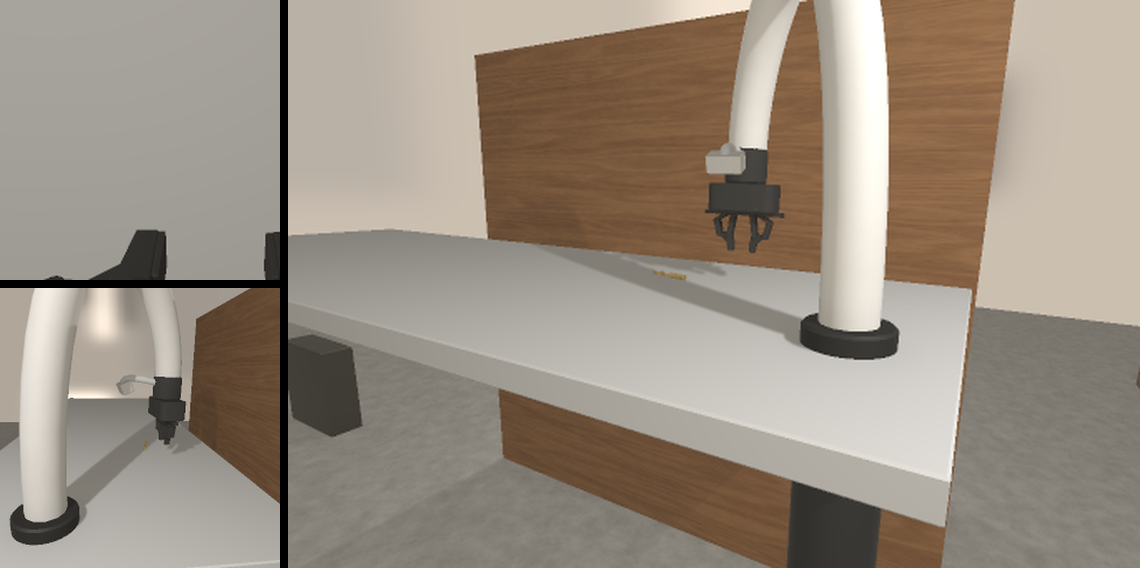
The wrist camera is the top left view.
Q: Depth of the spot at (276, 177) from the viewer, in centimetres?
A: I'd say 18.1 cm.
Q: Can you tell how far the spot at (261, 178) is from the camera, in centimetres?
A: 18.2 cm, roughly.
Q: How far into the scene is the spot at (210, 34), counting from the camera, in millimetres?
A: It's 162 mm away.
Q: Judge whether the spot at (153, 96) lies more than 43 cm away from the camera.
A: no
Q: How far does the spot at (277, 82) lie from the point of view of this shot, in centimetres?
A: Roughly 16.6 cm.
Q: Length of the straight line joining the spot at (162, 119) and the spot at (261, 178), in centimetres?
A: Estimated: 4.1 cm.
